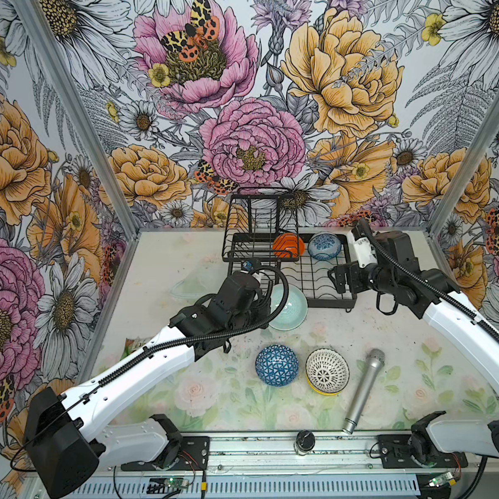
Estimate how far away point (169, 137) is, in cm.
98.7
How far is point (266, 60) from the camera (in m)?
0.827
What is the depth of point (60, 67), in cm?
80.5
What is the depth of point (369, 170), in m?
1.085
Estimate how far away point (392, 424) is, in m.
0.802
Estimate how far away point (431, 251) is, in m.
1.198
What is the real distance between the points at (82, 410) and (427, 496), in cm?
73.6
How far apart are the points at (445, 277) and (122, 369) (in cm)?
53.9
